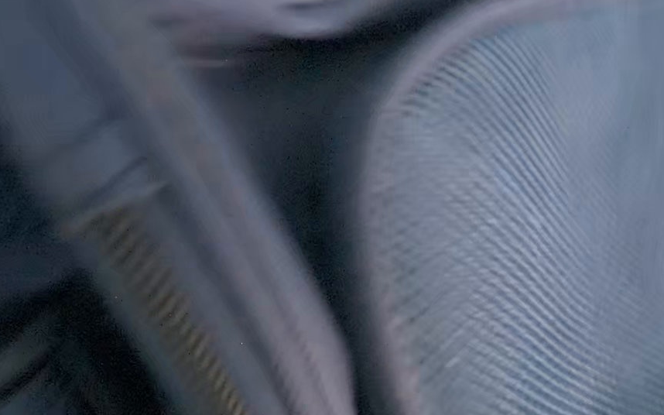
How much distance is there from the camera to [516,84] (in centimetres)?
9.7

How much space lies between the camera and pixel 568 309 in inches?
4.02

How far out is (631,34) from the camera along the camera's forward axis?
0.437 ft

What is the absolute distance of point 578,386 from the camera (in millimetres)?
101

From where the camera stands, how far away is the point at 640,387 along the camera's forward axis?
11.4 cm

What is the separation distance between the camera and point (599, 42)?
0.399 ft

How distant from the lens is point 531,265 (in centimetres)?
9.6
